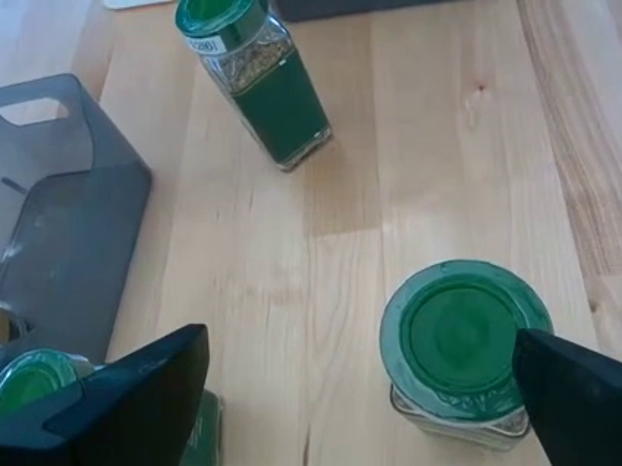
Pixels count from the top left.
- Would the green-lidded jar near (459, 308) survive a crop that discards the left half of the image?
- Yes.
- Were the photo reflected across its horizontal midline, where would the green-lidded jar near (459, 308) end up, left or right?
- Right.
